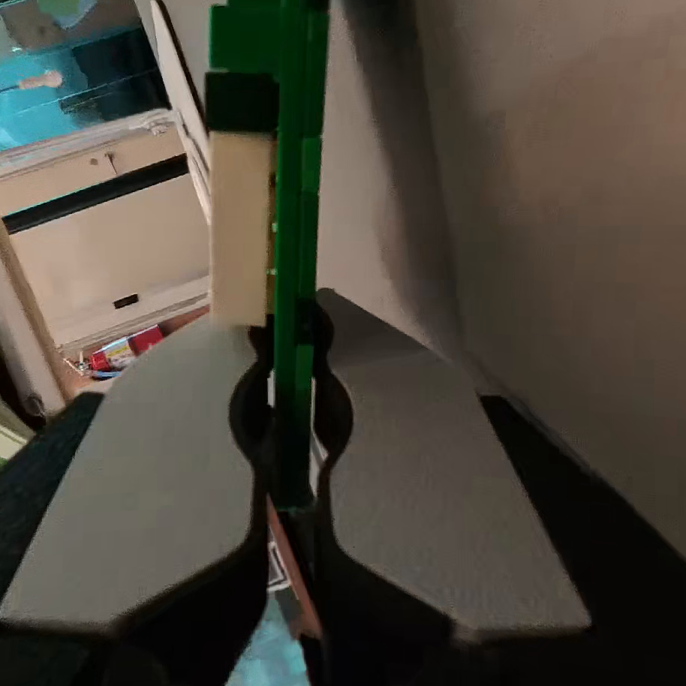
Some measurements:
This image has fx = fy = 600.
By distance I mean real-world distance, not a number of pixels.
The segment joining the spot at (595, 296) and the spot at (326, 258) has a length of 5.0 in.
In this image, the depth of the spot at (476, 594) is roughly 2.7 in.
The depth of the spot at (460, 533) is 3.0 in.
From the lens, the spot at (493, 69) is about 3.0 in away.
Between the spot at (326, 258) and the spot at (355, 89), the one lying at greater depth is the spot at (326, 258).
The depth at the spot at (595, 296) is 2.9 in.
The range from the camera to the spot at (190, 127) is 16.2 in.
